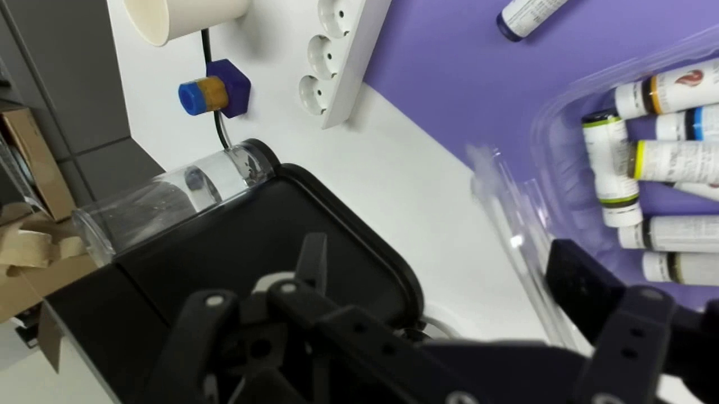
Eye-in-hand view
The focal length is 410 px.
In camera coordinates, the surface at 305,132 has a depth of 50.2cm.
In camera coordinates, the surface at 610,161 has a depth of 26.9cm.
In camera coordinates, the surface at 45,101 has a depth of 118.9cm.
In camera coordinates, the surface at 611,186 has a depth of 27.1cm.
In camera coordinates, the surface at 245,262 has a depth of 44.8cm.
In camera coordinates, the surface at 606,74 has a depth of 27.1cm.
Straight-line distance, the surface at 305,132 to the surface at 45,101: 110.7cm.
